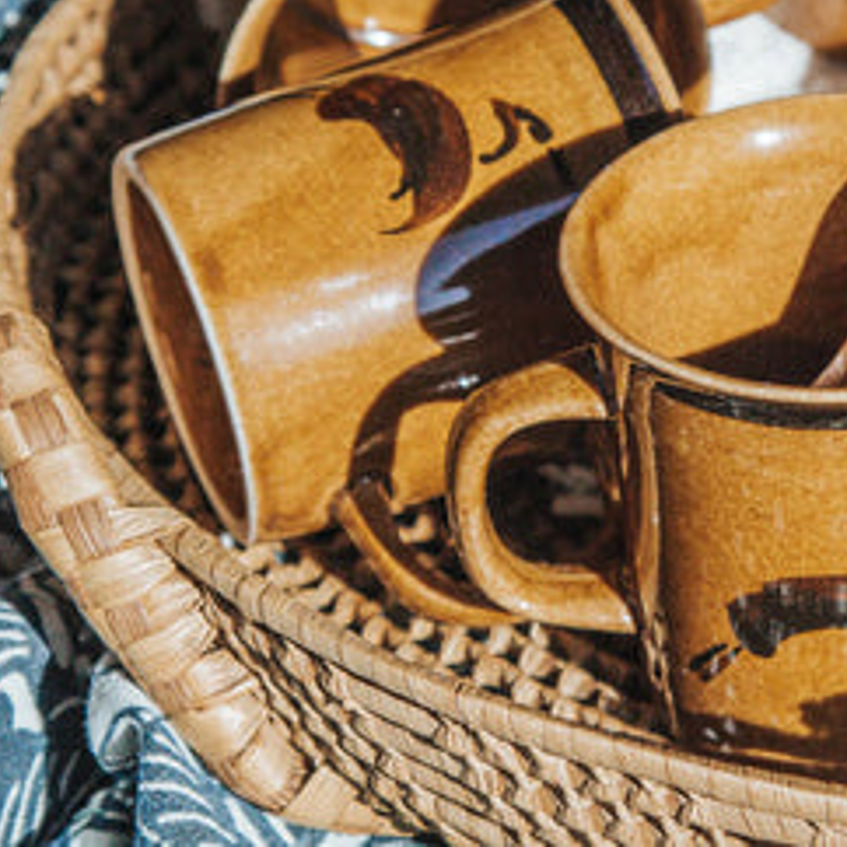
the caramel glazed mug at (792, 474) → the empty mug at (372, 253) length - 92 mm
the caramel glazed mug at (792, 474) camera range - 398 mm
